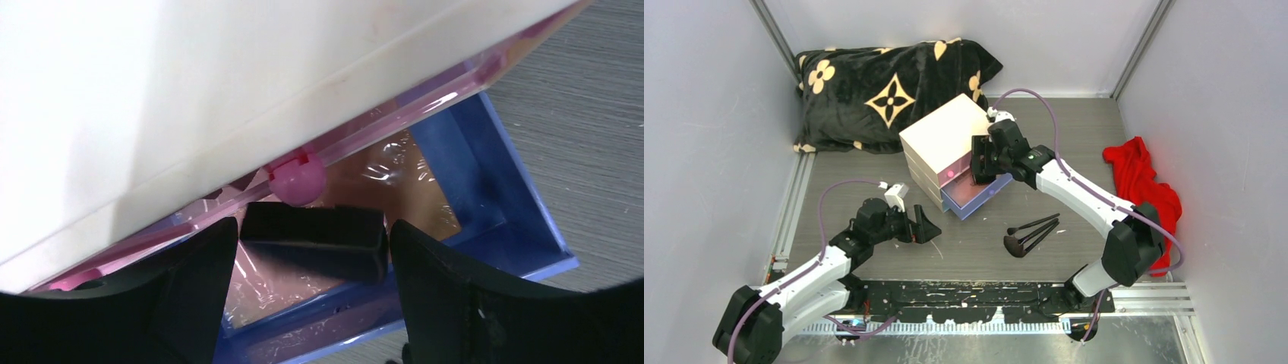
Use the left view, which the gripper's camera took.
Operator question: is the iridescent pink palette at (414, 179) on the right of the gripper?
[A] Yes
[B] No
A
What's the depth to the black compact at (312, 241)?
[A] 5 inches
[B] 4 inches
A
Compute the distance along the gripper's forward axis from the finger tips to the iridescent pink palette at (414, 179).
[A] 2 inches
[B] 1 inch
A
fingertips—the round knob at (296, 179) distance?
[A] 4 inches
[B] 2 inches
B
